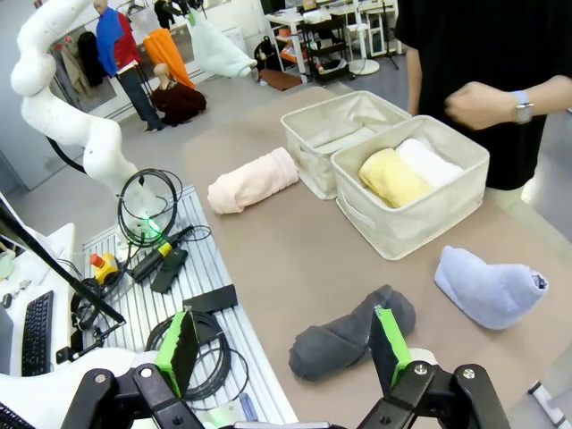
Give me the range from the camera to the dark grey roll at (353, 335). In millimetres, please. The camera is 460 mm from the dark grey roll at (353, 335).
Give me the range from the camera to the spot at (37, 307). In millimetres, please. The camera is 832 mm from the spot at (37, 307).
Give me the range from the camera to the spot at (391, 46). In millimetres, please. The camera is 3434 mm from the spot at (391, 46).
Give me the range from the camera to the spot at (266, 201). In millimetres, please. The camera is 813 mm from the spot at (266, 201).
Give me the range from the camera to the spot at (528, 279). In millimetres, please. The camera is 330 mm from the spot at (528, 279).
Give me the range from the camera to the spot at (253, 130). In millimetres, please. The camera is 1081 mm from the spot at (253, 130).
